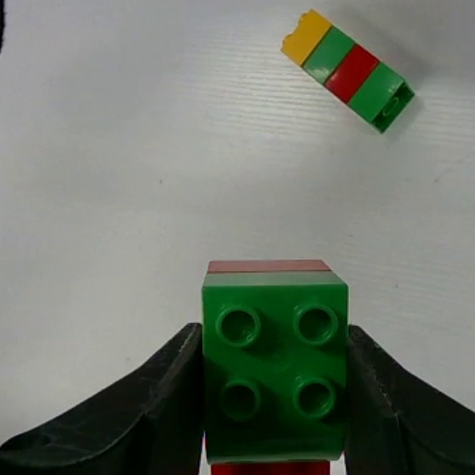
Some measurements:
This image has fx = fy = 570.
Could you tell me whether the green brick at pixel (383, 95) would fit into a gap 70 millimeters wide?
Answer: Yes
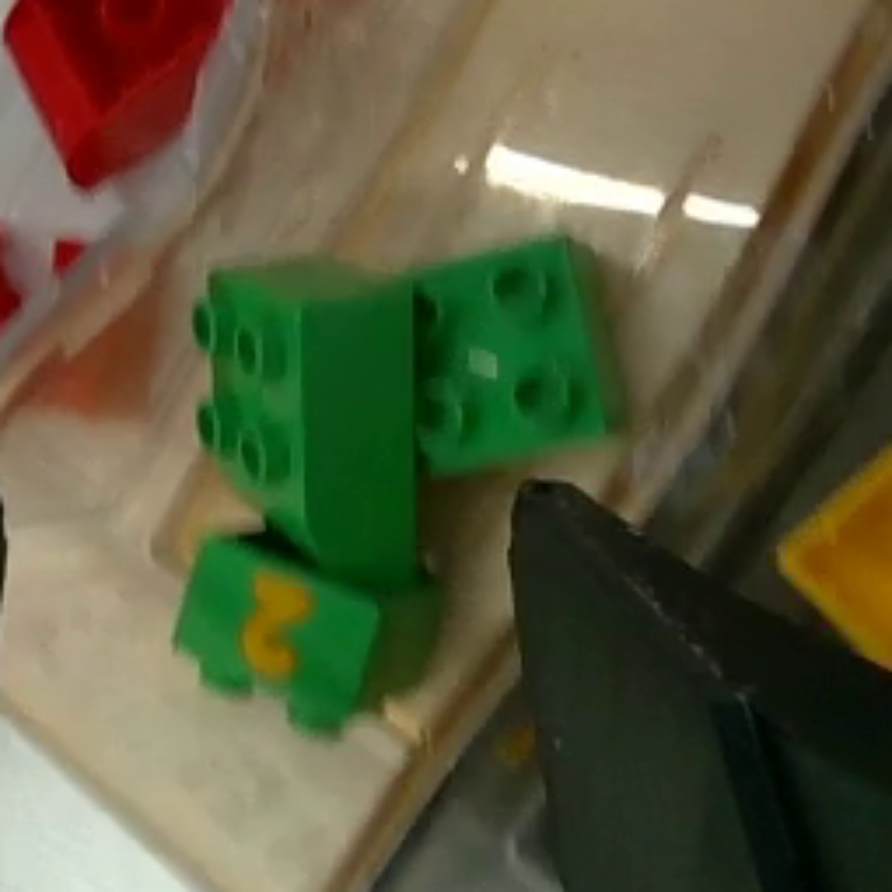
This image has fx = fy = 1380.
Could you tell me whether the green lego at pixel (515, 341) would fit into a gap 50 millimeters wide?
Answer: Yes
